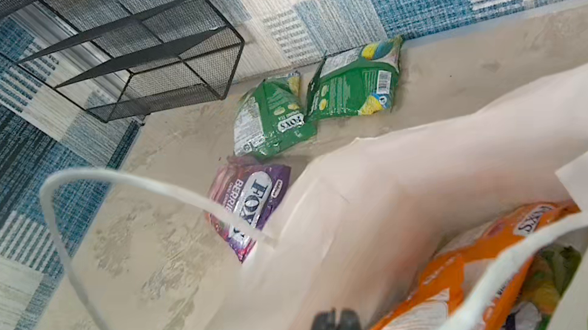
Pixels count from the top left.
To move the purple packet at pixel 249,188 onto the spot of the green packet at pixel 354,82 by the shortest path, which way does it go in the image, left or right? Answer: Right.
If the camera were pointing due north, would the green packet at pixel 354,82 be east or west of the purple packet at pixel 249,188? Answer: East.
With y pointing up, when moving the mouse from the green packet at pixel 354,82 to the purple packet at pixel 249,188, is the vertical offset negative or positive? Answer: Negative.
